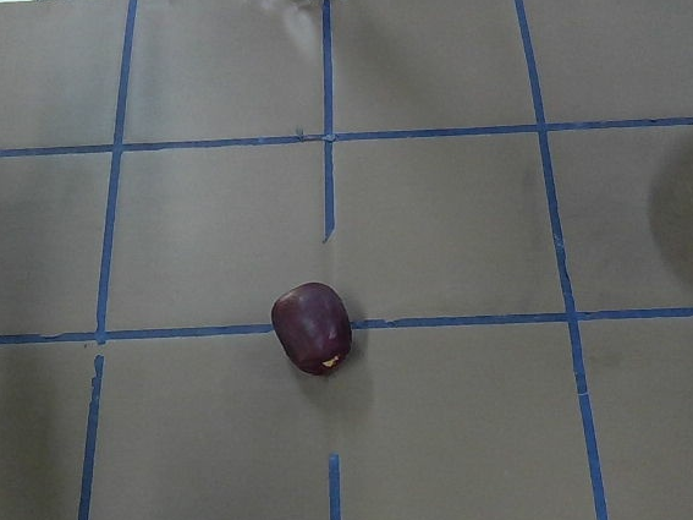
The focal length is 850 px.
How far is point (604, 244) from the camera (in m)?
0.908
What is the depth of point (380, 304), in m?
0.893
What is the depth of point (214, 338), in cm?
88.3
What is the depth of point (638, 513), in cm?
79.1
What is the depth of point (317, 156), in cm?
97.7
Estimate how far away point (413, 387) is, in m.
0.853
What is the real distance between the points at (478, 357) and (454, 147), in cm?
25.6
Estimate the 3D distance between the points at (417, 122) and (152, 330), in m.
0.388
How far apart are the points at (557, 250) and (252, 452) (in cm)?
38.5
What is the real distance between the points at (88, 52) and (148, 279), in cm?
33.5
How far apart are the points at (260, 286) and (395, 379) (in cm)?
17.5
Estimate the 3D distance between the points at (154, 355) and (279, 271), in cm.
15.9
